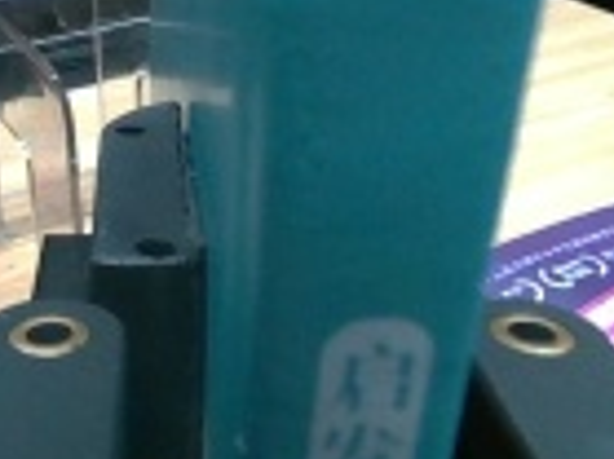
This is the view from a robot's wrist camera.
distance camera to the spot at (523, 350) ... 3 inches
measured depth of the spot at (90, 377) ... 3 inches
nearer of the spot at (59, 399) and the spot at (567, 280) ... the spot at (59, 399)
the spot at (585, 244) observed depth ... 16 inches
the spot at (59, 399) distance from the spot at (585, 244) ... 14 inches
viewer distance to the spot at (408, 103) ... 2 inches
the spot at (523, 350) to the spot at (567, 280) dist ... 13 inches
